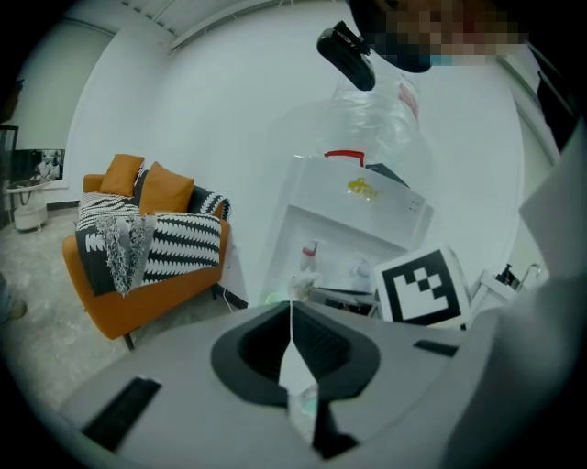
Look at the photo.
Q: is the camera less than 90 cm away from the spot at 178,245
A: yes
Q: is the camera less than 90 cm away from the spot at 240,144
A: yes
Q: is the camera less than 69 cm away from the black-and-white striped blanket located at 174,241
A: yes
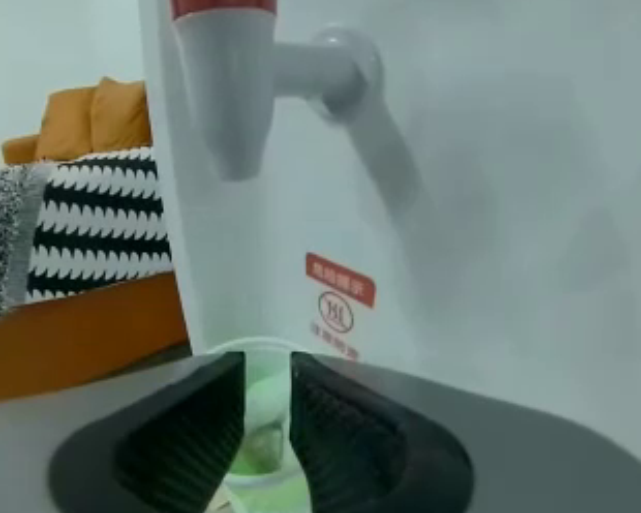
Q: is the camera less than 10 cm away from the red-collared tap located at 226,61
A: yes
Q: is the camera less than 70 cm away from the spot at 94,199
A: yes
Q: is the camera less than 12 cm away from the spot at 476,58
A: yes
